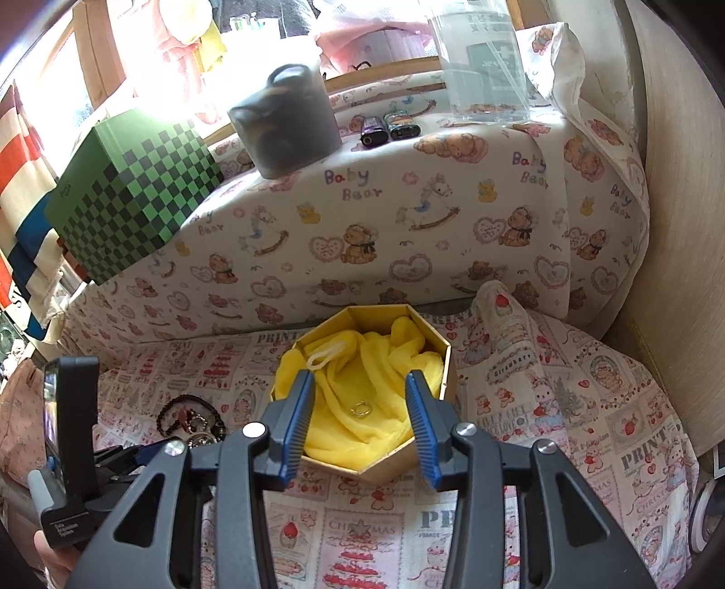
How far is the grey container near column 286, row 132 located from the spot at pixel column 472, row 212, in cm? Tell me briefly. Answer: Roughly 15.0cm in a straight line.
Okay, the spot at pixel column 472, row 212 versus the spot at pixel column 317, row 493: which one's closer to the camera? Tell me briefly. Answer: Should be the spot at pixel column 317, row 493.
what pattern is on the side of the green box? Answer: Black and green checkerboard
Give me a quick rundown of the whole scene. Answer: A gripper with two blue-tipped fingers is reaching toward an open eight-sided box with yellow cloth and a small ring inside, set on a cloth-covered surface. A beaded bracelet lies to the left, and a raised ledge behind holds a dark grey cup, a clear container and a green box. A hand is partly visible at the lower left.
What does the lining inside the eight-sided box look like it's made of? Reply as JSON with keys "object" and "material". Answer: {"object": "box lining", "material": "fabric"}
